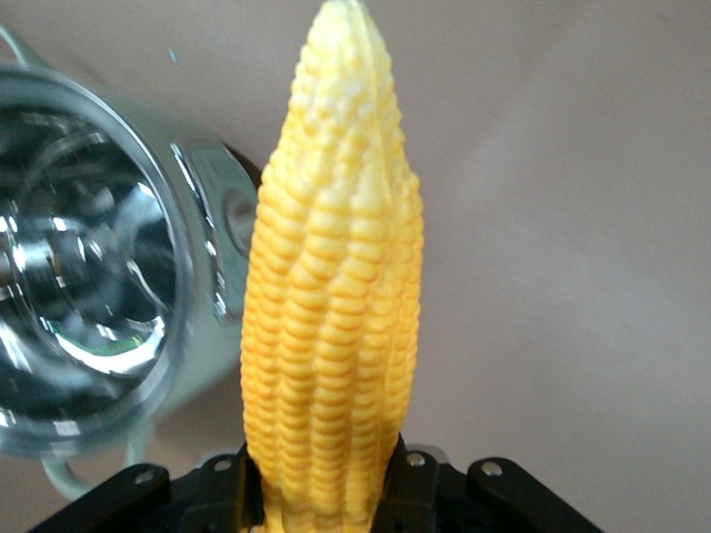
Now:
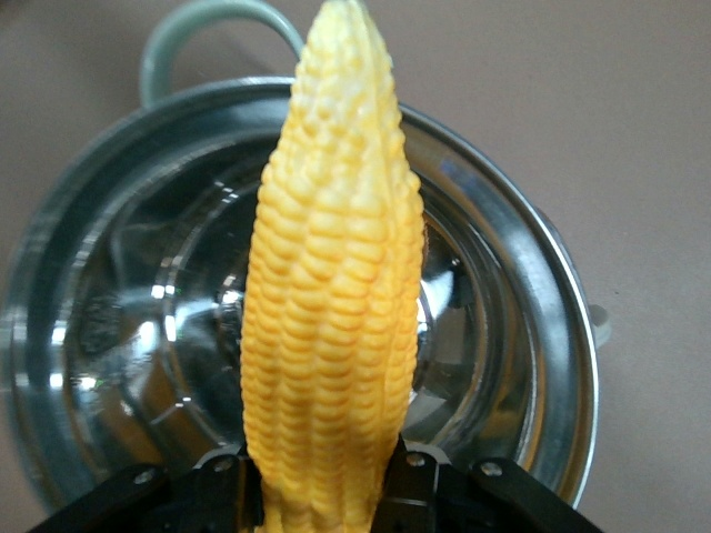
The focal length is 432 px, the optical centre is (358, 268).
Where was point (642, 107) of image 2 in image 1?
hidden
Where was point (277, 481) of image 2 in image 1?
moved
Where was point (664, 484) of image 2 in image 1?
hidden
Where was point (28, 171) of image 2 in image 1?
out of view
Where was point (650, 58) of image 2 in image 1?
hidden
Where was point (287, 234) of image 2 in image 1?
moved
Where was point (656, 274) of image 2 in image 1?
hidden
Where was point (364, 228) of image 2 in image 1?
moved
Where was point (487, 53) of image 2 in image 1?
[239, 42]
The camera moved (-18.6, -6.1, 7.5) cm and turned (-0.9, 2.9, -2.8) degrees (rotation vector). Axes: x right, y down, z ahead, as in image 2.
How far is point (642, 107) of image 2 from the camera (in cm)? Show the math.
Same point in image 1: hidden, so can't triangulate
Estimated depth ≈ 25.9 cm
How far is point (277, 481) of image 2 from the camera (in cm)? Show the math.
Same point in image 1: it moved, so can't triangulate
Estimated depth ≈ 11.8 cm
